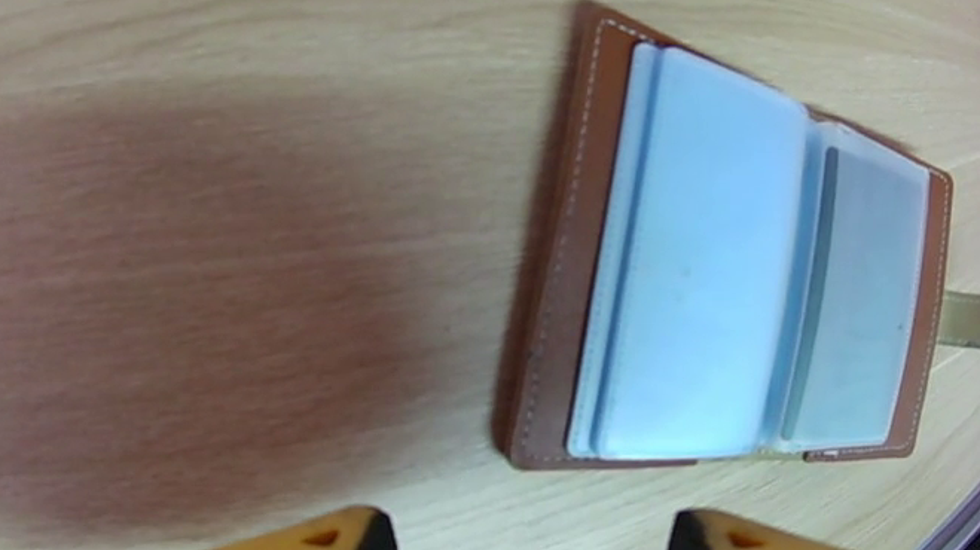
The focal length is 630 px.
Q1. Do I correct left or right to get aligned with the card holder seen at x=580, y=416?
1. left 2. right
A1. 2

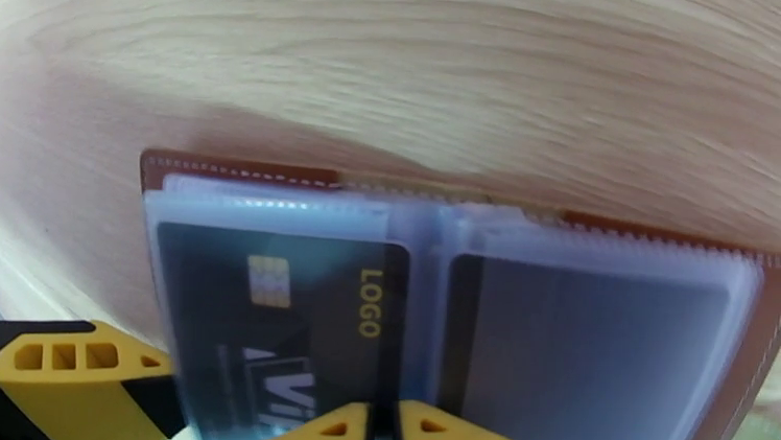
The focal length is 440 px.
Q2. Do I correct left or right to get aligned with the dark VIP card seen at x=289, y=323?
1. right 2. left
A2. 2

